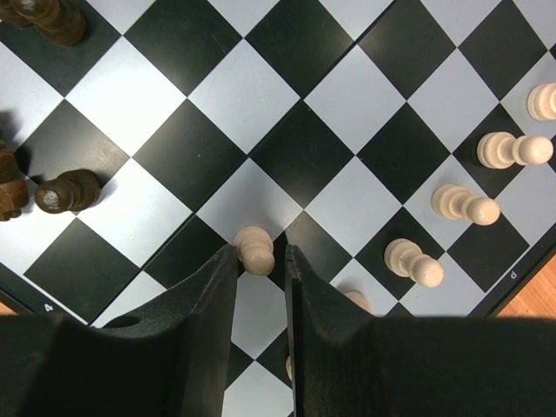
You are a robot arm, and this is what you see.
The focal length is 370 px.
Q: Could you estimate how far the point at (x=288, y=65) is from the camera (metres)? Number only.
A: 0.147
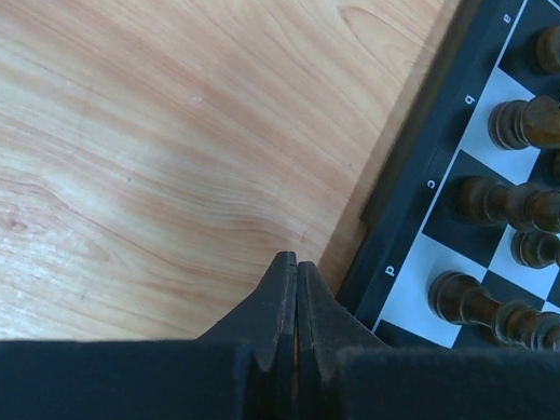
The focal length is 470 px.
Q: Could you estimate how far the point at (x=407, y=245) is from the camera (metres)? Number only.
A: 0.153
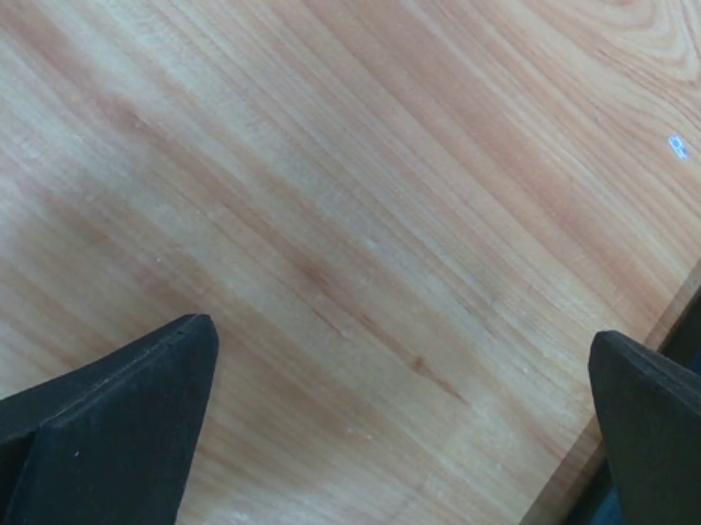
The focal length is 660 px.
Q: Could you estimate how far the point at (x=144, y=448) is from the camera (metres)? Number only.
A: 0.114
